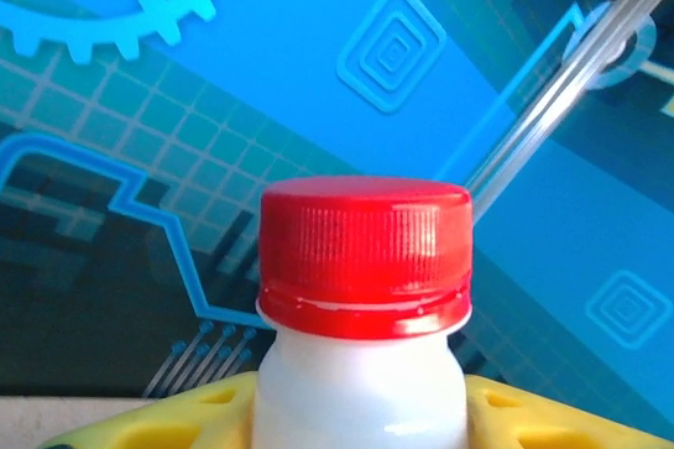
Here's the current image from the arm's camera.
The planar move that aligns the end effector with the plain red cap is 1 millimeter right and 39 millimeters up.
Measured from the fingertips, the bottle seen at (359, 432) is 26 millimeters away.
